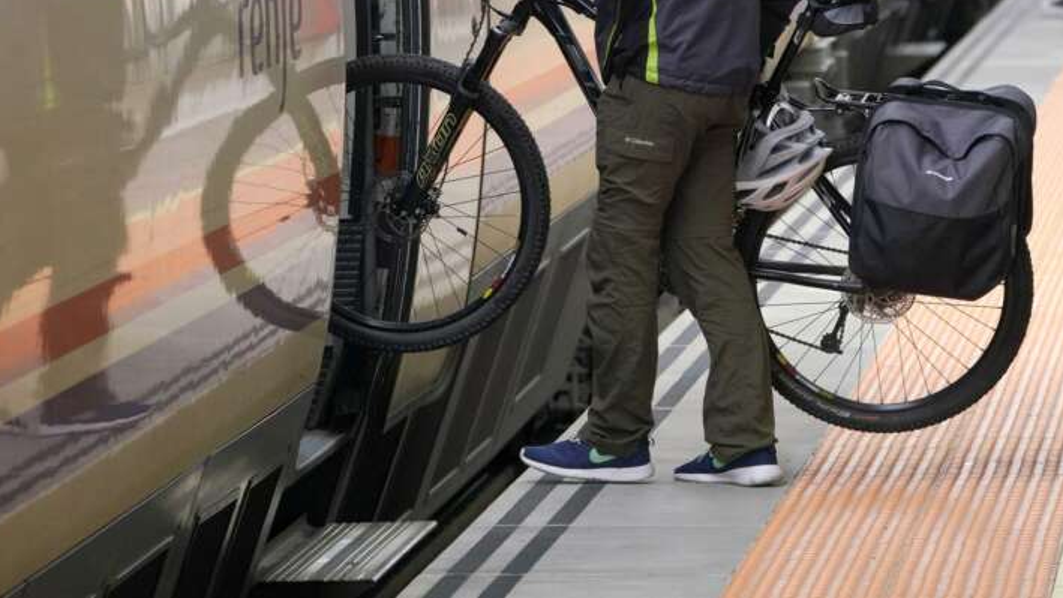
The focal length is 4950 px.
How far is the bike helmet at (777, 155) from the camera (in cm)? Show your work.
Edges: (783, 98), (783, 210)
Real size ≈ 24.7 cm
Apparent size = 210 − 98 = 112 px
Distance = focal length × real size ÷ apparent size = 4950 × 24.7 ÷ 112 = 1091.7 cm
